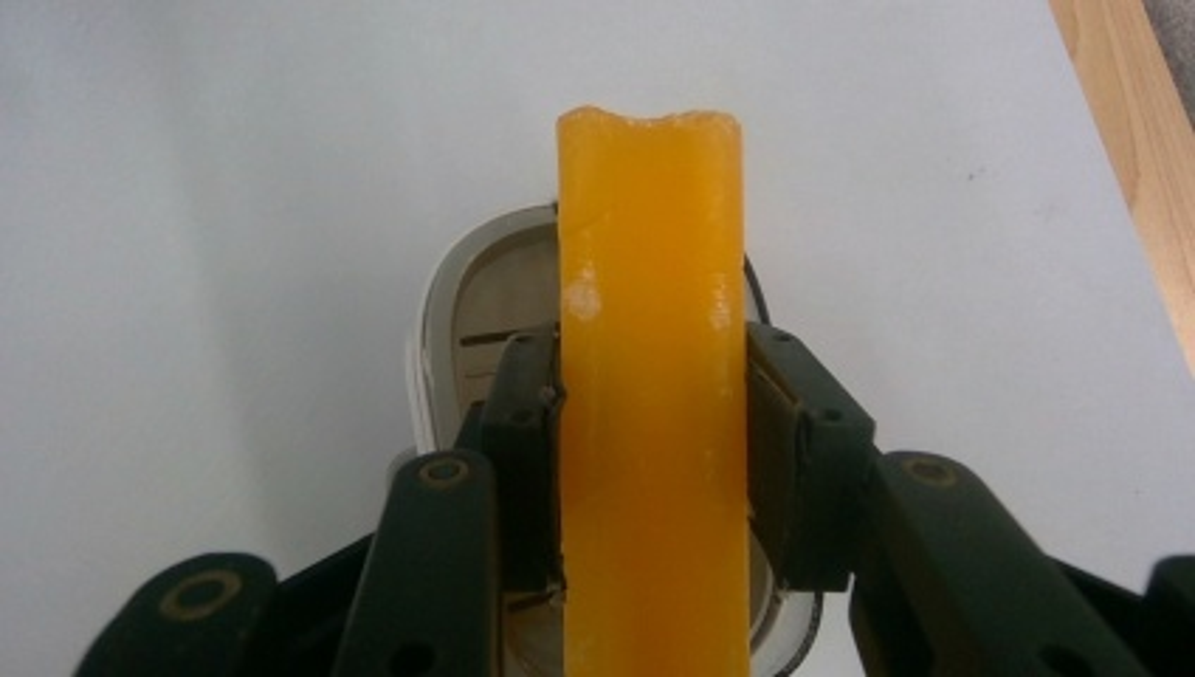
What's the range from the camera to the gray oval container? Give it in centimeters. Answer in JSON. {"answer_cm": 15.2}
